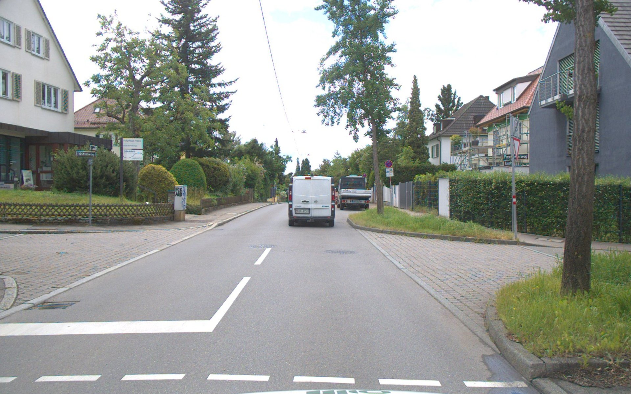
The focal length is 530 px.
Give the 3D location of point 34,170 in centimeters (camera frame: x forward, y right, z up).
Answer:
(2931, -1583, 122)

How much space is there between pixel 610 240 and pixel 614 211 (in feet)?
3.01

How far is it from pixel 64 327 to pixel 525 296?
5243mm

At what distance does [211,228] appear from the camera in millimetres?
20151

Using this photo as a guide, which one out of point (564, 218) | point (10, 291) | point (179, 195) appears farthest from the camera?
point (179, 195)

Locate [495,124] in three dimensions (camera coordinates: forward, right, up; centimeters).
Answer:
(4708, 1554, 589)

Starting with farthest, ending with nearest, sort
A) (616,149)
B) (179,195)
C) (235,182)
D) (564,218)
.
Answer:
(235,182) > (616,149) > (179,195) > (564,218)

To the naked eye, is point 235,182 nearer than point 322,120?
No

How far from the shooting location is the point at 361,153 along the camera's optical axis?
193 feet

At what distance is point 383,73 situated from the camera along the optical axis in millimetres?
21700

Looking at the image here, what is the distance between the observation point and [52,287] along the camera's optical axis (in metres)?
8.29

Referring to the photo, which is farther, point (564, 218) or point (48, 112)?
point (48, 112)

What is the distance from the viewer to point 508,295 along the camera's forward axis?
6162mm

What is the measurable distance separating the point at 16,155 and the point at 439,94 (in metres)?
54.1

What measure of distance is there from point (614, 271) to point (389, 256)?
504 centimetres

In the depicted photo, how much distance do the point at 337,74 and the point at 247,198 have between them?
28624mm

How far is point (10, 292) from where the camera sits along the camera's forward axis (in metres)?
7.59

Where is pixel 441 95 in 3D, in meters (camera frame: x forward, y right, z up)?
(70.97, 16.17, 12.58)

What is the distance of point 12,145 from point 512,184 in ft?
86.5

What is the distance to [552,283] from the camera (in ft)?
22.6

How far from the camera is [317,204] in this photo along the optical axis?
66.1ft

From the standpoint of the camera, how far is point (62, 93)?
32.9 m

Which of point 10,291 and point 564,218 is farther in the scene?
point 564,218
